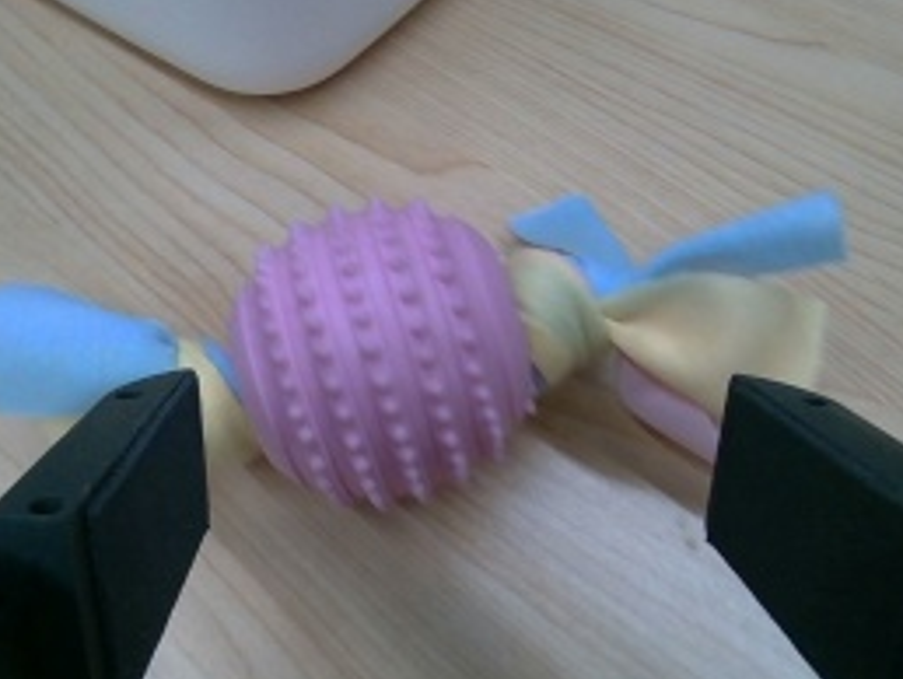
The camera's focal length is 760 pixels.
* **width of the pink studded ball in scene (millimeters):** 48
